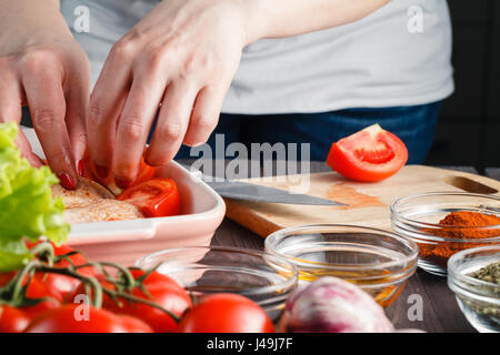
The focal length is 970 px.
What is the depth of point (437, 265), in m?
0.732
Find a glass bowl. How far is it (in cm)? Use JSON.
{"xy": [228, 273], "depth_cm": 61.0}
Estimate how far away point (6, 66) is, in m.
0.859
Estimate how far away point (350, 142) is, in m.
1.097
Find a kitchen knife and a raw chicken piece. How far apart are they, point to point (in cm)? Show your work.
Kitchen knife: at (258, 192), depth ~ 91.0 cm
Raw chicken piece: at (93, 203), depth ~ 78.1 cm
Offset in the image plane ~ 13.4 cm
Depth offset = 91.0 - 78.1 = 12.9 cm
Total distance = sqrt(offset in the image plane**2 + depth offset**2) = sqrt(13.4**2 + 12.9**2) = 18.6 cm
